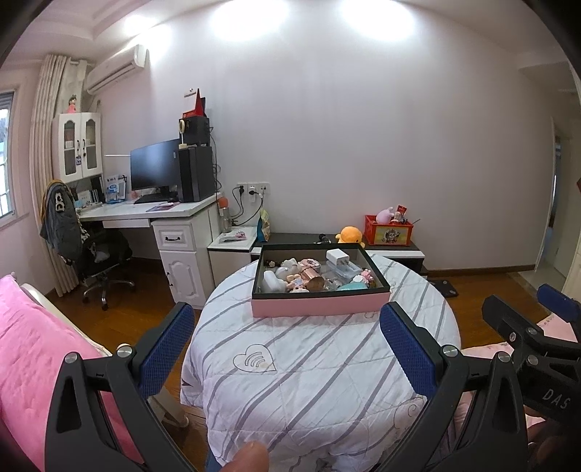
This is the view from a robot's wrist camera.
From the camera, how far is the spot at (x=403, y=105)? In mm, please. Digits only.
1301
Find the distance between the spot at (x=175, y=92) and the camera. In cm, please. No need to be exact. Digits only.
141
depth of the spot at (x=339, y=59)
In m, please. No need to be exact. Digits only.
1.23
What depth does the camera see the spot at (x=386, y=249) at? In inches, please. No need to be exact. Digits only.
56
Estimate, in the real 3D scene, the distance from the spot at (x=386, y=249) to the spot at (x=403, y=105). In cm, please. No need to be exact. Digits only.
111
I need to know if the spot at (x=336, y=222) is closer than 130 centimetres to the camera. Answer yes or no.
no
